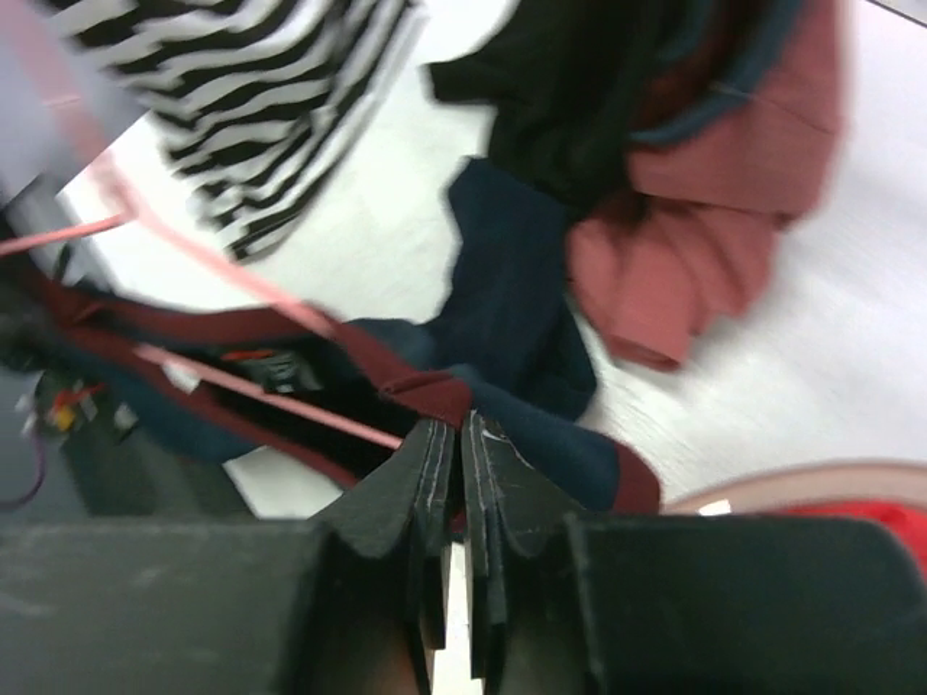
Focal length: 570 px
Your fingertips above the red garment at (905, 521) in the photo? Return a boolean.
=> True.
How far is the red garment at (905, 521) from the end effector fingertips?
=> Estimated at 28.5 cm.
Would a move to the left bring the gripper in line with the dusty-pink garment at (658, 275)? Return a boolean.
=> False
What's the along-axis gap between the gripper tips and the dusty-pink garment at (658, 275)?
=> I'd say 21.4 cm.
